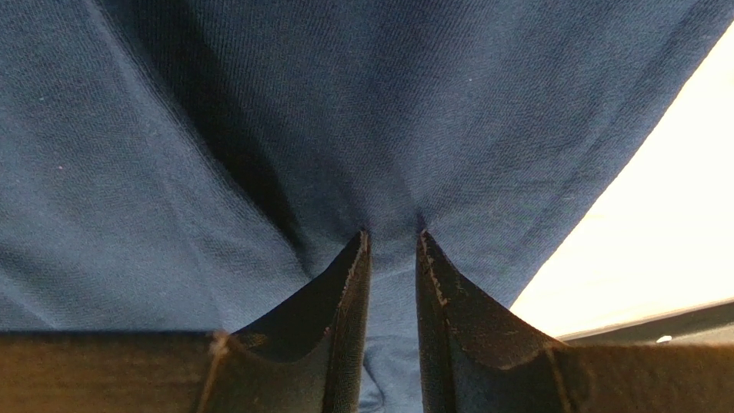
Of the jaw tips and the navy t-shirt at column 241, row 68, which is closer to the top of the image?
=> the navy t-shirt at column 241, row 68
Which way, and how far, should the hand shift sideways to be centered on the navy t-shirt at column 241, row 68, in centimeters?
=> left by 3.1
